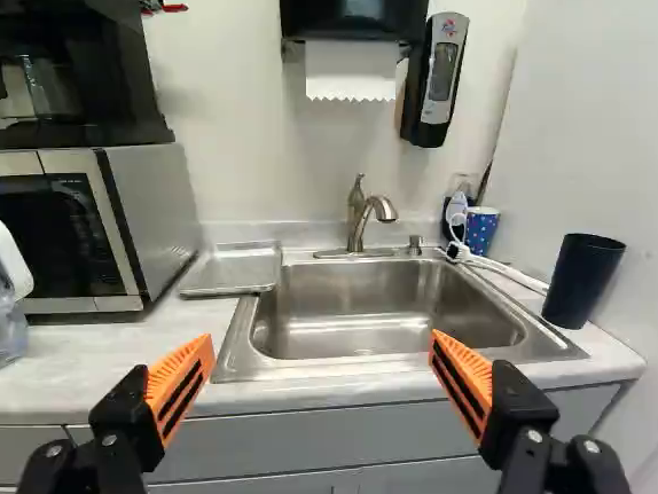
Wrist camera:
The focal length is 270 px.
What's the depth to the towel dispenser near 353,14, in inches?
Maybe 20.6in.
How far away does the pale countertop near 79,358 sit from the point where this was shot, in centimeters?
The camera is 45.9cm from the pale countertop near 79,358.
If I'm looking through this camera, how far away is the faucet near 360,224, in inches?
Depth: 30.8in.
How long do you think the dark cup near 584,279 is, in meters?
Looks like 0.186m.
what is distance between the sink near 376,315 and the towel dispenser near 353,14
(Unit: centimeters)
Around 73.7cm, point to point.
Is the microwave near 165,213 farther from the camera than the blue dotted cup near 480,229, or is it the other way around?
The blue dotted cup, it's more distant.
